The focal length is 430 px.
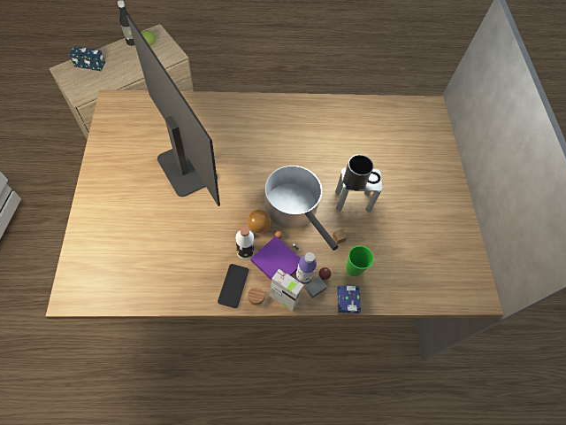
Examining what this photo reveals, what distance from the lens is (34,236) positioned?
91.73 inches

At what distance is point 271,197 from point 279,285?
0.428m

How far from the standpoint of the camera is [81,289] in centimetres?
141.0

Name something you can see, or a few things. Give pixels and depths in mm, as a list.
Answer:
- box [286, 289]: 1296 mm
- block [316, 287]: 1438 mm
- monitor [178, 127]: 1409 mm
- phone [233, 286]: 1442 mm

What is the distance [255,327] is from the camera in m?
2.179

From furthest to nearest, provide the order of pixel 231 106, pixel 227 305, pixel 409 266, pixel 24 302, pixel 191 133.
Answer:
pixel 24 302 > pixel 231 106 > pixel 409 266 > pixel 227 305 > pixel 191 133

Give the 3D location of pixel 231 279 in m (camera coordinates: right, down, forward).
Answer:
(-0.175, 0.226, 1.453)

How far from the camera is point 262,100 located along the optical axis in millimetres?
1856

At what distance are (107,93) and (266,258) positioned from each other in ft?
3.338

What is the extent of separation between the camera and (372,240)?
1569mm

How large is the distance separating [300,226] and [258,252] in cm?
18.7

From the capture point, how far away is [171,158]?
1.671 m

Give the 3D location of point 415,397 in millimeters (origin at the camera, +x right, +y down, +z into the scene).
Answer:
(629, 882, 2072)

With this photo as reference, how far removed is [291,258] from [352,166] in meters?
0.382

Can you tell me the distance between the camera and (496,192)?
1.513 meters

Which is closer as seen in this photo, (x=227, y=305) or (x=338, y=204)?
(x=227, y=305)

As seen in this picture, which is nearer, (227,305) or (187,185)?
(227,305)

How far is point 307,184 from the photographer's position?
5.335ft
